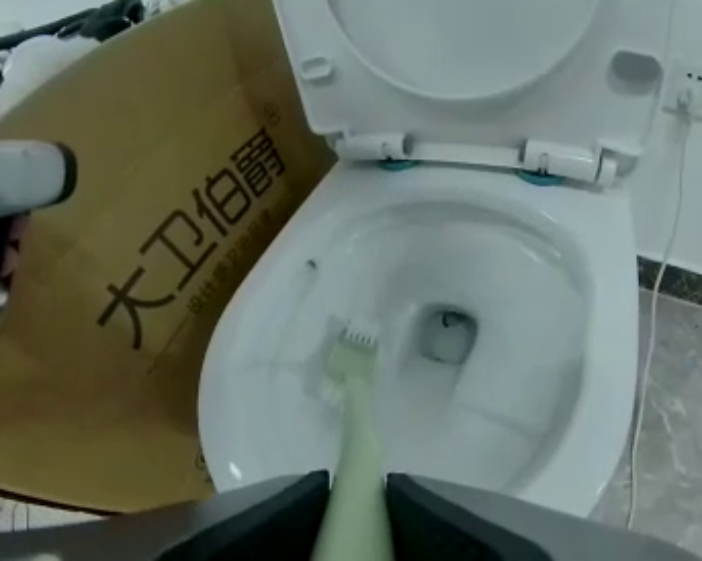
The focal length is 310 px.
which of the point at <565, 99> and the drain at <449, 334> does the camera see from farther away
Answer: the drain at <449, 334>
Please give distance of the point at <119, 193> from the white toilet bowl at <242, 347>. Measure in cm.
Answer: 21.2 cm
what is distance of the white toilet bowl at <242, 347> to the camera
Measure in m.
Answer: 0.280 m
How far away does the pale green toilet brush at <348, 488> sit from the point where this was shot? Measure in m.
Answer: 0.091 m
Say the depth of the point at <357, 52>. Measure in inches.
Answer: 11.1 in
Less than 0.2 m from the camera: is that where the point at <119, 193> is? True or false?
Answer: false
